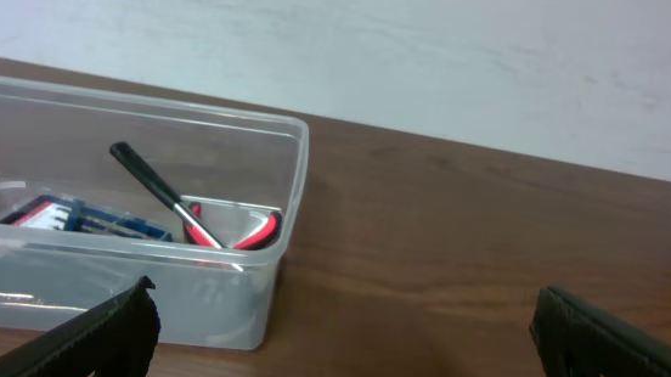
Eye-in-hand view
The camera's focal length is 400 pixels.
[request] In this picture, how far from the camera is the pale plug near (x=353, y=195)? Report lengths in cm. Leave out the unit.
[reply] Not in the image.
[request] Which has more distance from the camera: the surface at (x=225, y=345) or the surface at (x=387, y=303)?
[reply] surface at (x=387, y=303)
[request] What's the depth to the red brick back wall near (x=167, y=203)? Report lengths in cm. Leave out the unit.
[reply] Not in the image.
